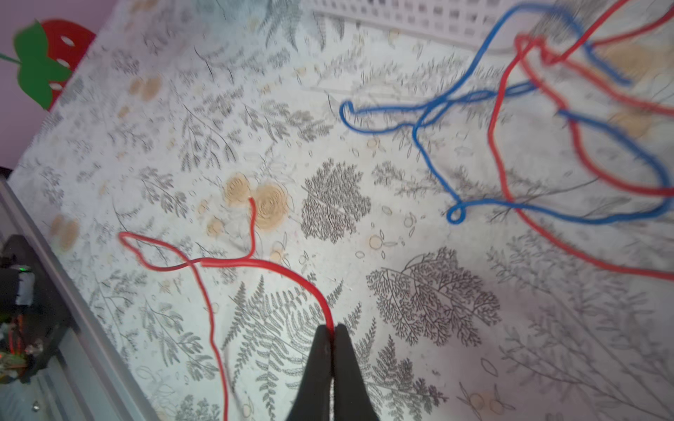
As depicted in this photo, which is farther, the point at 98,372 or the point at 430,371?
the point at 98,372

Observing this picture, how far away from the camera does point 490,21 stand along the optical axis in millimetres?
162

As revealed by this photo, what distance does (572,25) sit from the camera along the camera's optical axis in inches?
6.11

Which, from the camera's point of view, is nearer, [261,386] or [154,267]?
[261,386]

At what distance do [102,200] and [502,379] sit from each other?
418mm

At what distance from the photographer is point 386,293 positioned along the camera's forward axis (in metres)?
0.154

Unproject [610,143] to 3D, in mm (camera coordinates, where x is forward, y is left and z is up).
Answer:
(133, -157, 32)

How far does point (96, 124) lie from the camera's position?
0.343 m

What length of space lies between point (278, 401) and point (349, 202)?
0.137 metres

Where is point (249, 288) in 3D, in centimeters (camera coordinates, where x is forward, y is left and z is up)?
(18.9, 6.7, -6.3)

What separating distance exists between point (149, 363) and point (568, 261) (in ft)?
1.028

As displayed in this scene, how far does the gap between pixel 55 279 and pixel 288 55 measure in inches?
14.40

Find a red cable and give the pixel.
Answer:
(233, 260)

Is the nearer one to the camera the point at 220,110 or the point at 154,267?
the point at 154,267

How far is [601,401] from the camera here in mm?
110

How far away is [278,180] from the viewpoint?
0.675 ft

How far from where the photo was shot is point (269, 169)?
212mm

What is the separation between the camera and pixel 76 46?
1.466ft
